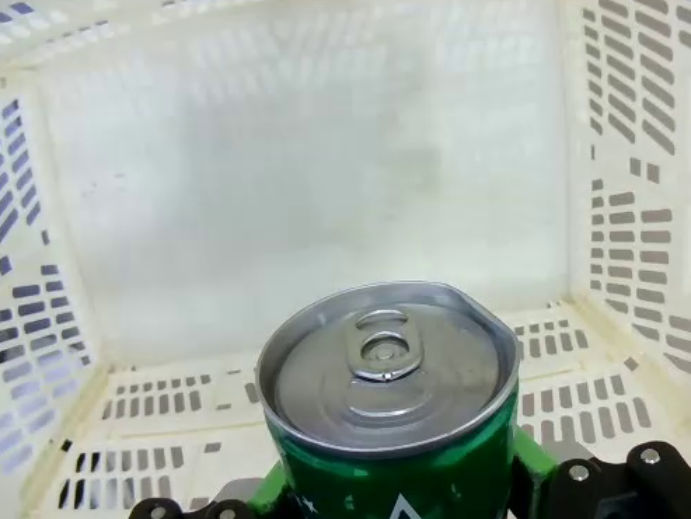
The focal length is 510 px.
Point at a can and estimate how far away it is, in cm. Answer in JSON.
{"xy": [387, 385], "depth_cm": 10.4}
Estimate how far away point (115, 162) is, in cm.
30.5
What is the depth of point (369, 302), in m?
0.126
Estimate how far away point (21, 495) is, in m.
0.212
